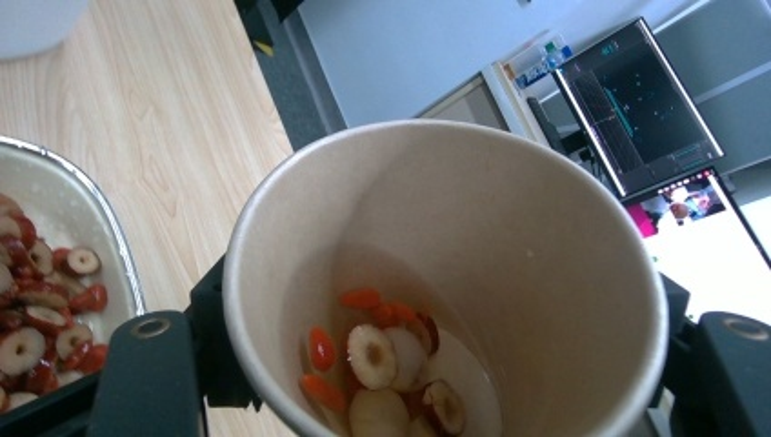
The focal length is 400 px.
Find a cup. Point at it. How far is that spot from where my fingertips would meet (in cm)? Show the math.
Where the fingertips would meet: at (415, 241), depth ~ 11.2 cm
Cup: at (435, 212), depth ~ 11.5 cm
Forward = object depth - fingertip depth = 11.5 - 11.2 = 0.3 cm
Right of the fingertips ~ 0.6 cm
Down from the fingertips ~ -0.8 cm
Distance = sqrt(forward**2 + right**2 + down**2) = sqrt(0.3**2 + 0.6**2 + (-0.8)**2) = 1.0 cm
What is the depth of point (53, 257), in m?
0.175
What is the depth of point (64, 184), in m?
0.178
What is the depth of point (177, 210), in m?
0.354
